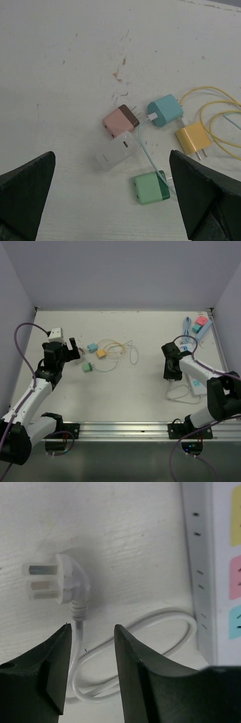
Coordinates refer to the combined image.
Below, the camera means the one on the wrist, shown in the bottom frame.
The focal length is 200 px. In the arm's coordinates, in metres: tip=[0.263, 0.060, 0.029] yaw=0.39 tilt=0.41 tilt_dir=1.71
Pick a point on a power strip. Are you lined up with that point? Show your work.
Power strip: at (216, 557)
Spot straight below the gripper: (90, 614)
Error right in the image ≈ 0.079 m
Error up in the image ≈ 0.054 m
Image right, in the arm's axes = (cos(yaw), sin(yaw)) = (cos(0.39), sin(0.39)) = (0.925, 0.380)
Image up, in the arm's axes = (-sin(yaw), cos(yaw)) = (-0.380, 0.925)
Move = error right × image right + error up × image up = 0.079 × (0.925, 0.380) + 0.054 × (-0.380, 0.925) = (0.053, 0.080) m
Target = tip + move = (0.263, 0.060) + (0.053, 0.080) = (0.316, 0.140) m
Length of the move = √(0.053² + 0.080²) = 0.096 m
Lined up (within 0.02 m)? 0.096 ≥ 0.02, so no
